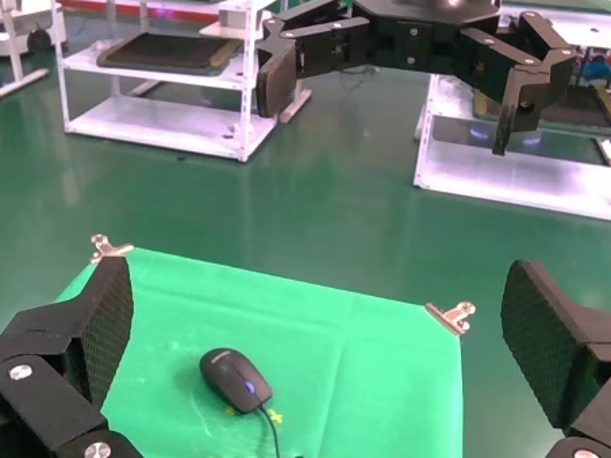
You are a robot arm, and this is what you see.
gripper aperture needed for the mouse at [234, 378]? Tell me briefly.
About 5.7 cm across.
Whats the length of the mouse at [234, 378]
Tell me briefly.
Roughly 9.6 cm.
